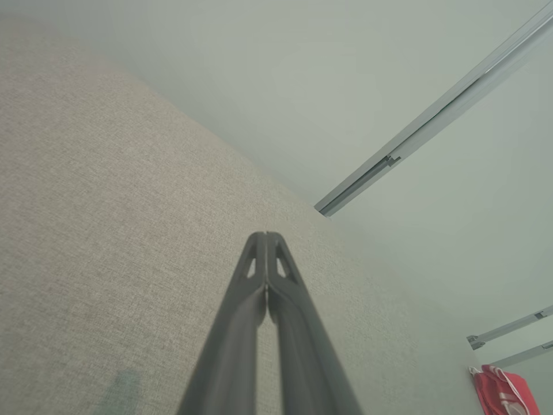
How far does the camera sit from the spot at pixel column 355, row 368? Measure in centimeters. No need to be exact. 30 centimeters.
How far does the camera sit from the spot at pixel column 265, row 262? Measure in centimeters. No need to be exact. 9 centimeters.
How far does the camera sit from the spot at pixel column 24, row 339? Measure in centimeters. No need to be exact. 14 centimeters.
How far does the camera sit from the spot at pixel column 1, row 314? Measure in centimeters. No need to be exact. 14 centimeters.
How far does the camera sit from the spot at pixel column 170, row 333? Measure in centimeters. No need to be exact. 20 centimeters.
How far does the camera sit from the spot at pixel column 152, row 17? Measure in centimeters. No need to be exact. 55 centimeters.
